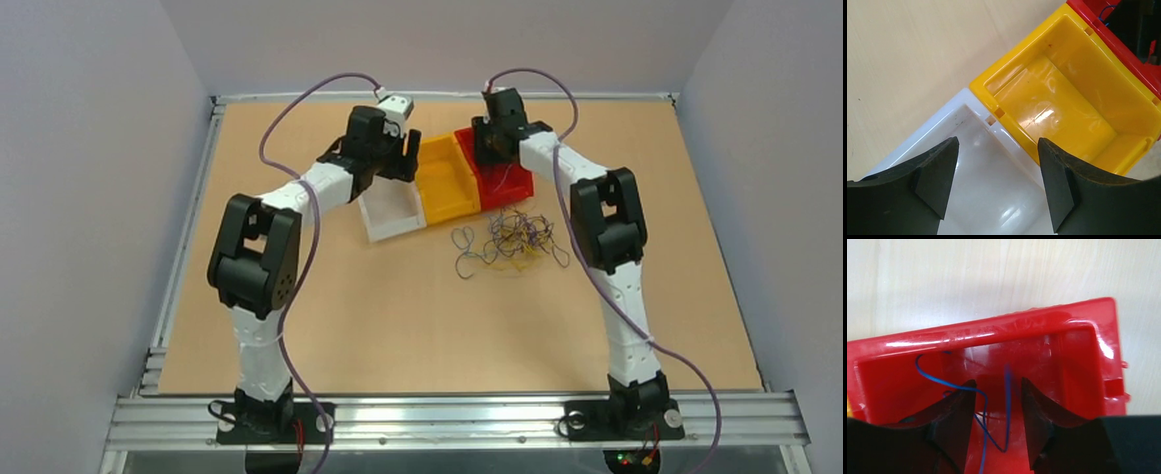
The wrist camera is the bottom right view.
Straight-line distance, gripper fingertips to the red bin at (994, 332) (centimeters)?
approx 7.4 centimeters
